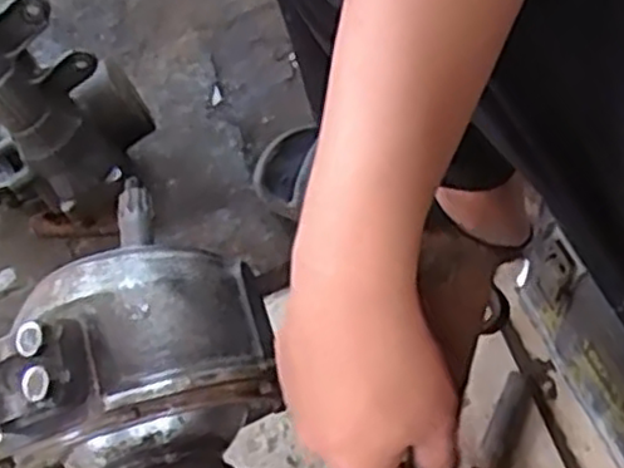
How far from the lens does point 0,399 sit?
0.471 meters

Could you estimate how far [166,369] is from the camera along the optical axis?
0.490m

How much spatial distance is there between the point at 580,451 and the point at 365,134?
0.557 metres

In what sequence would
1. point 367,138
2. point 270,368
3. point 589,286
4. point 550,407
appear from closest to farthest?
point 367,138 < point 270,368 < point 589,286 < point 550,407

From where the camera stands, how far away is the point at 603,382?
0.733 meters

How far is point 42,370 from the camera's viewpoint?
0.457 m

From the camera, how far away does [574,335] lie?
0.748 meters

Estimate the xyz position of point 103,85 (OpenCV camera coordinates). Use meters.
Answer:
(-0.224, -0.160, 0.889)

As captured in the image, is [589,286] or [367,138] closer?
[367,138]

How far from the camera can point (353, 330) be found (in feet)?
1.224

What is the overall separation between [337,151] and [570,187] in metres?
0.215

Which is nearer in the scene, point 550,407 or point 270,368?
point 270,368

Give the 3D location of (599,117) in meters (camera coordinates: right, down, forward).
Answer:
(0.175, -0.071, 0.496)

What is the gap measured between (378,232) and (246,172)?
1.989ft

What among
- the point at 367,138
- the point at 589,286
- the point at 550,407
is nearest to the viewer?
the point at 367,138

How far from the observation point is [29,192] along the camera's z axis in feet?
2.930

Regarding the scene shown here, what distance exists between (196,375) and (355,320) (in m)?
0.148

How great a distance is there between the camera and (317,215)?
0.385 meters

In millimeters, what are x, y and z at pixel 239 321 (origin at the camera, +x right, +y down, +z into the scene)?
(-46, 55, 535)

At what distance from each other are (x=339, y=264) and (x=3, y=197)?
2.152 feet

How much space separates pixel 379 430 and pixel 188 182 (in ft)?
2.003

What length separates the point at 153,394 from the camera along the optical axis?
47.4cm

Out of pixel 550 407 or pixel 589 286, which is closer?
pixel 589 286
